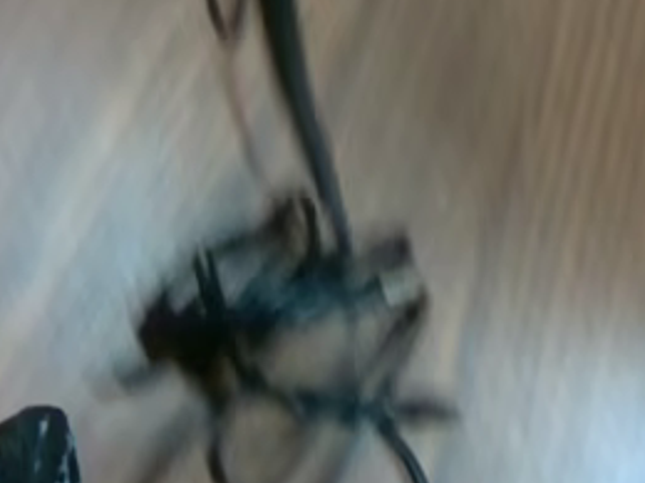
Estimate depth: pixel x=527, y=43. Answer: 37.4 centimeters
Along the viewing direction, how far away is pixel x=31, y=288? Answer: 33.5 centimeters
What's the camera's distance to pixel x=482, y=48? Answer: 37.1 centimeters
What's the camera's distance to pixel x=45, y=308? Answer: 33.4 centimeters
What is the distance between the camera and pixel x=547, y=82? Answer: 37.3 centimeters
